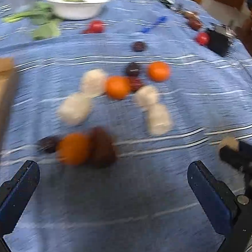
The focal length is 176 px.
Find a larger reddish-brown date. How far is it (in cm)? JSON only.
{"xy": [103, 151], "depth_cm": 16.8}
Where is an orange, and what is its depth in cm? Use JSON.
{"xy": [73, 148], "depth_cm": 16.3}
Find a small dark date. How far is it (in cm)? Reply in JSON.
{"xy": [47, 144], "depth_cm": 17.5}
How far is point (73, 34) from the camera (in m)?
0.32
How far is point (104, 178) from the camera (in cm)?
17.3
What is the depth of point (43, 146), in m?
0.17
